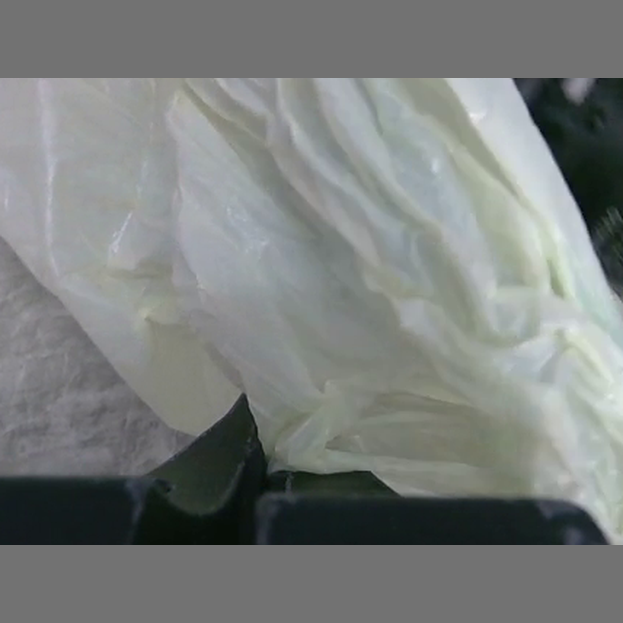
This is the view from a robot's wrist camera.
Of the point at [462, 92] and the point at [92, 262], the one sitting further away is the point at [92, 262].
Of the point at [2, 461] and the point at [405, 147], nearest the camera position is the point at [405, 147].
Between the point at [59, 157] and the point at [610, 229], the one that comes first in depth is the point at [610, 229].
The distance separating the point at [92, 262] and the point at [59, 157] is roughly 3.9 centimetres.
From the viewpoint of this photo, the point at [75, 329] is 25.3 centimetres away.
